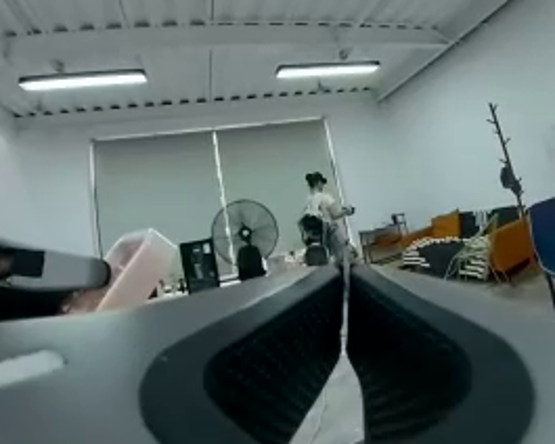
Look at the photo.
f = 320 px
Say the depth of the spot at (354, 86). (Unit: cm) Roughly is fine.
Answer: Approx. 450 centimetres.
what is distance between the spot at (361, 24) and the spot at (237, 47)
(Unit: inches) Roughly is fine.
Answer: Approx. 48 inches.
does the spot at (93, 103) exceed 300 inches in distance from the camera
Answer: No.
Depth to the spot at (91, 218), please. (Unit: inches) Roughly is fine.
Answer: Approx. 166 inches.
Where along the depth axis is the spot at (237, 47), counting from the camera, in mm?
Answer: Approx. 2519 millimetres.
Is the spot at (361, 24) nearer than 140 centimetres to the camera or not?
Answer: No.
